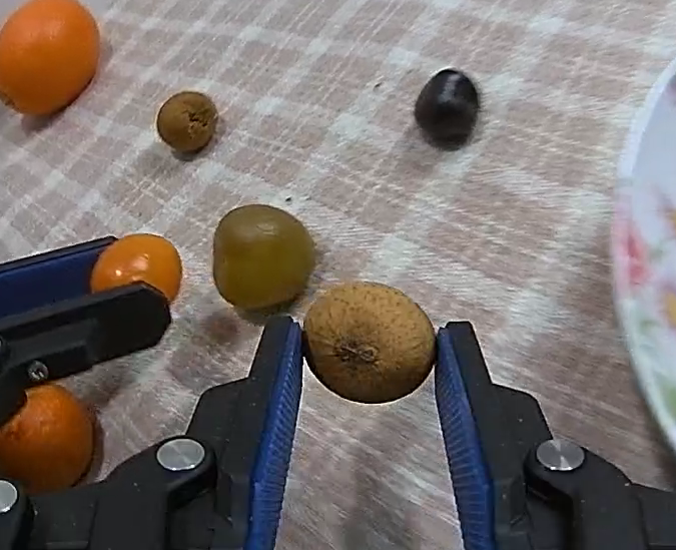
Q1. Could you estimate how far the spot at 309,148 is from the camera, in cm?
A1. 23.1 centimetres

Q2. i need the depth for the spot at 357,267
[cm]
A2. 19.5 centimetres

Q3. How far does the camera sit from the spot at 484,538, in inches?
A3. 2.9 inches

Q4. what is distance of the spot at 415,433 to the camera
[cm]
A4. 15.9 centimetres

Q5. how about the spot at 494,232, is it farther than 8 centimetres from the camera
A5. Yep

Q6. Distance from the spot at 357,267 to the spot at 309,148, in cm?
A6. 6.0 centimetres

